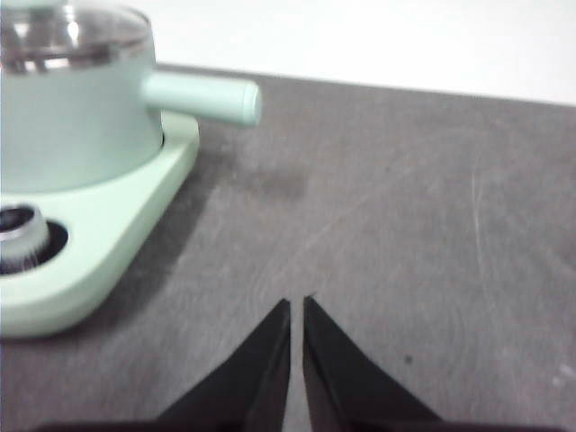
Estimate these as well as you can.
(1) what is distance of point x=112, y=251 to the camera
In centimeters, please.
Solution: I'd say 24.2 centimeters.
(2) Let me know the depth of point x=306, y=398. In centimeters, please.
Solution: It's 23.2 centimeters away.
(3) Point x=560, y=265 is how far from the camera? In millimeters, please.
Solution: 343 millimeters from the camera.
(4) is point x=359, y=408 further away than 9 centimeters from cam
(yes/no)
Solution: no
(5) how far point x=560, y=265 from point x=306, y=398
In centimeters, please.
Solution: It's about 25.1 centimeters.
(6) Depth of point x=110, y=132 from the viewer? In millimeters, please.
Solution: Close to 279 millimeters.
